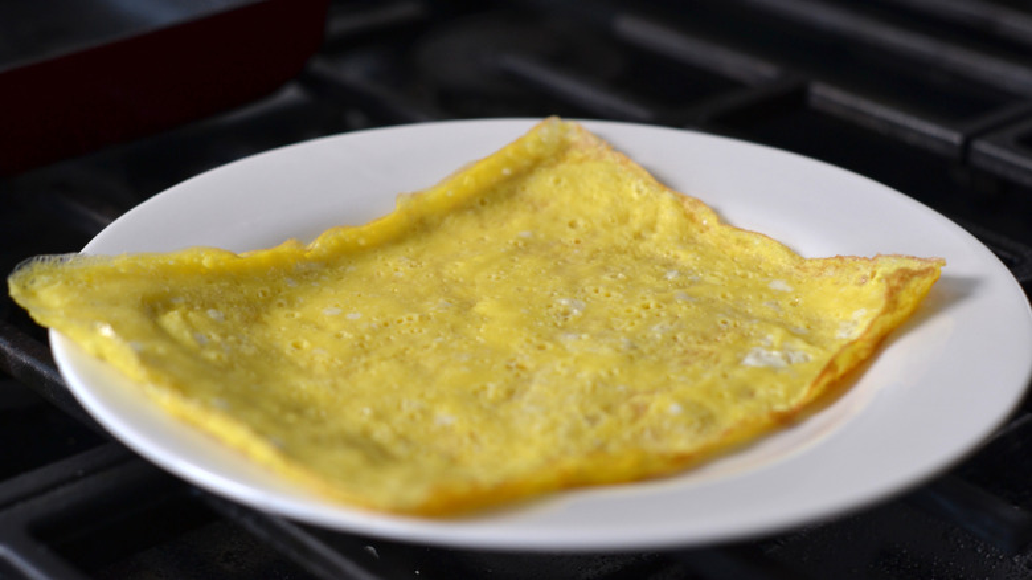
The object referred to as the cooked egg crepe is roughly 23.5 centimetres long.
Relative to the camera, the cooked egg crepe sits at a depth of 48.7 centimetres.
